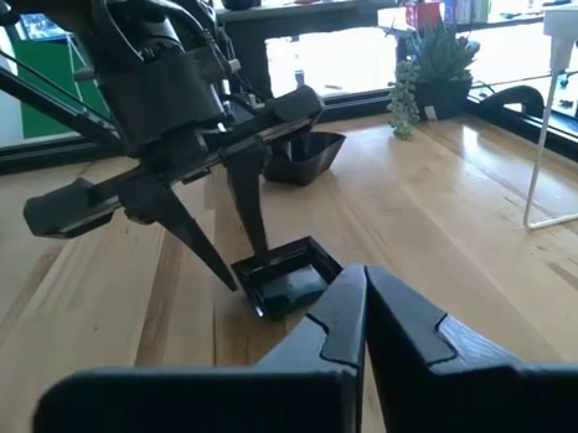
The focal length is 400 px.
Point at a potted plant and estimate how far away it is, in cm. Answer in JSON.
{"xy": [431, 89], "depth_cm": 54.4}
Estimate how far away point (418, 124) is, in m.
0.559
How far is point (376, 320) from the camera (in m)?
0.084
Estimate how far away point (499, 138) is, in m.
0.491
